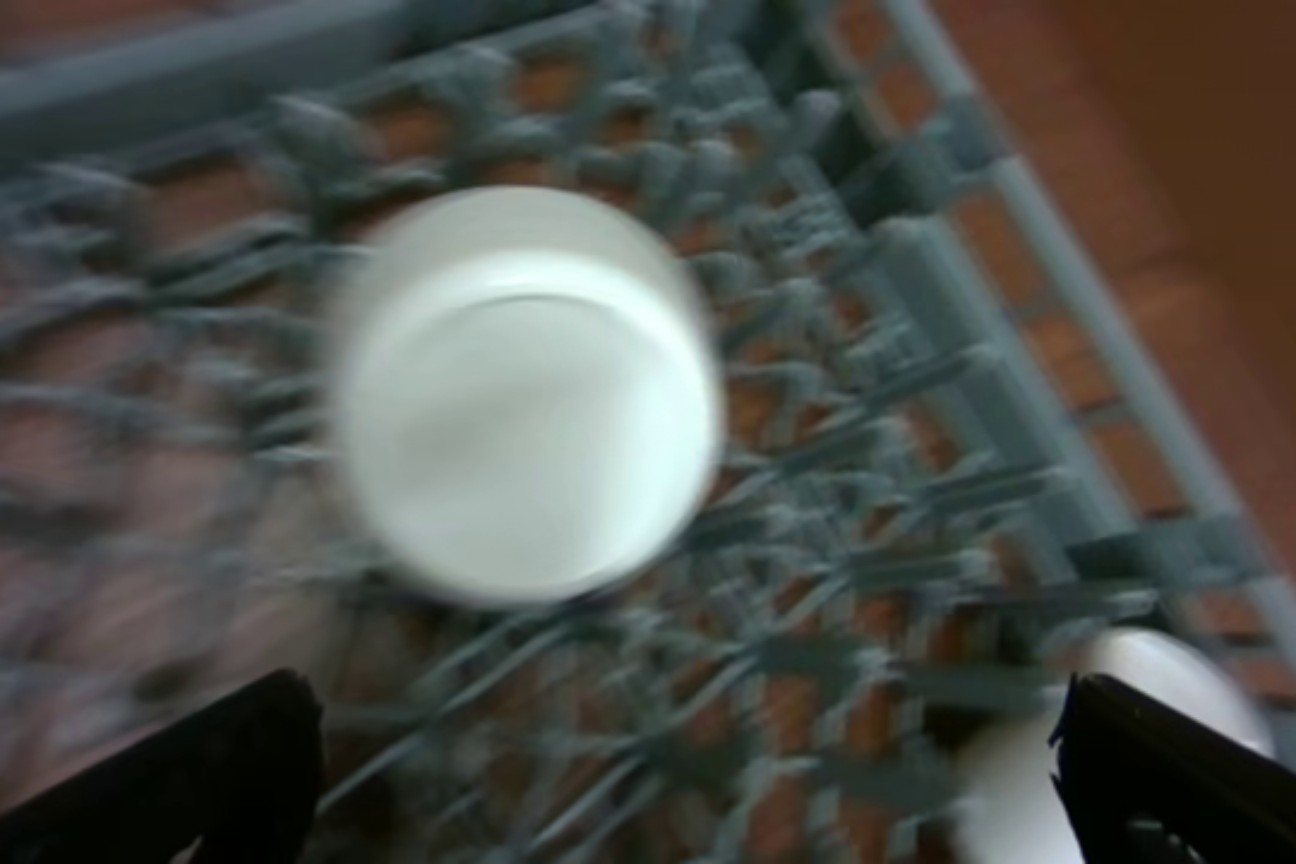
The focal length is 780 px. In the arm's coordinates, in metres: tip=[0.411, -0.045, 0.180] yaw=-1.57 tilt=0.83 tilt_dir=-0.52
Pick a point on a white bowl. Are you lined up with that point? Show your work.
White bowl: at (529, 382)
Where the gripper would land if lowered straight down: (423, 668)
Gap right in the image ≈ 0.001 m
Gap up in the image ≈ 0.066 m
Image right, in the arm's axes = (cos(yaw), sin(yaw)) = (cos(-1.57), sin(-1.57)) = (0.001, -1.000)
Image up, in the arm's axes = (-sin(yaw), cos(yaw)) = (1.000, 0.001)
Move = gap right * image right + gap up * image up = 0.001 * (0.001, -1.000) + 0.066 * (1.000, 0.001) = (0.066, -0.001) m
Goal = tip + move = (0.411, -0.045) + (0.066, -0.001) = (0.477, -0.046) m
Length of the move = sqrt(0.066^2 + (-0.001)^2) = 0.066 m
Lined up (within 0.02 m)? 0.066 >= 0.02, so no
